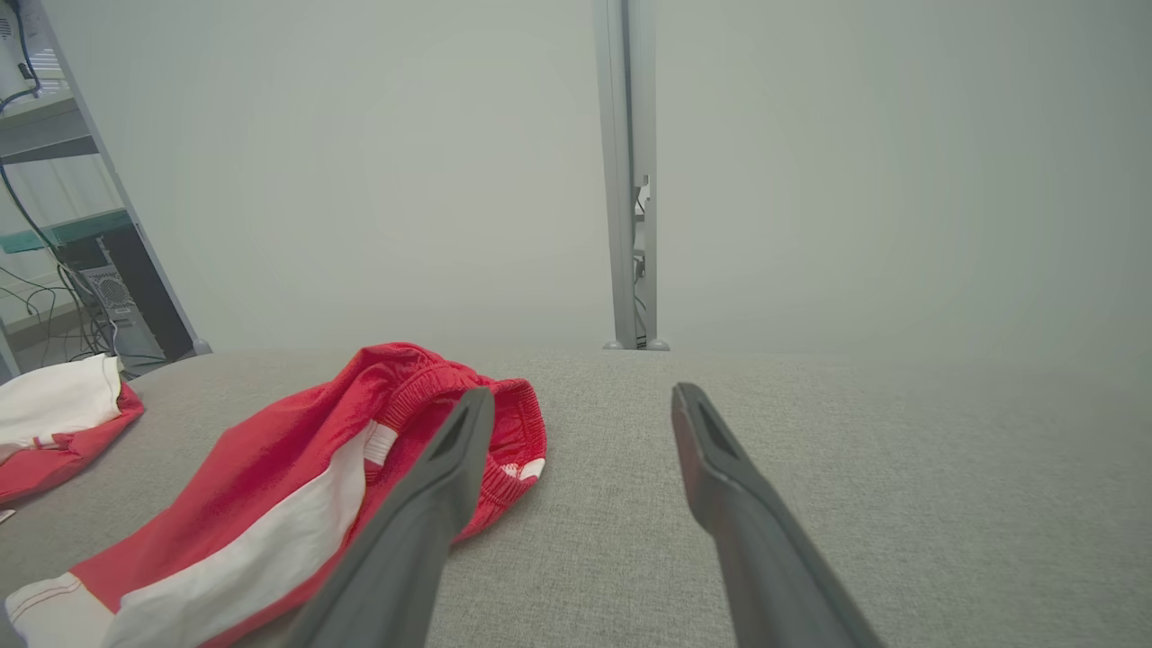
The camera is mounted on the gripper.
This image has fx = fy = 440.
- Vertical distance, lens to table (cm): 18.8
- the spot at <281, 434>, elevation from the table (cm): 7.5
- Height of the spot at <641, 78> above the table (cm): 26.1
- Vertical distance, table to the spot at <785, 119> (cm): 20.2
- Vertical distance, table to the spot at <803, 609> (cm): 13.2
